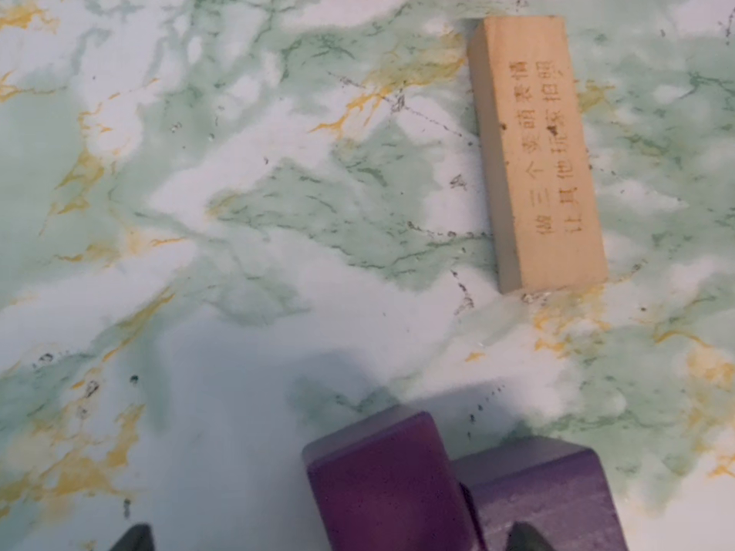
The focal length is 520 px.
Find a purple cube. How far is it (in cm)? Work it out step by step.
Location: (390, 500)
Opposite edges: (326, 531), (455, 480)
Size in the image = √((455 − 326)² + (531 − 480)²) = 139 px
True size ≈ 2.9 cm
Depth = focal length × true size ÷ size in the image = 520 × 2.9 ÷ 139 = 10.8 cm
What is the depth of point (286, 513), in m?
0.135
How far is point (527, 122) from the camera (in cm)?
14.6
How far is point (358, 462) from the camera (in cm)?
11.0
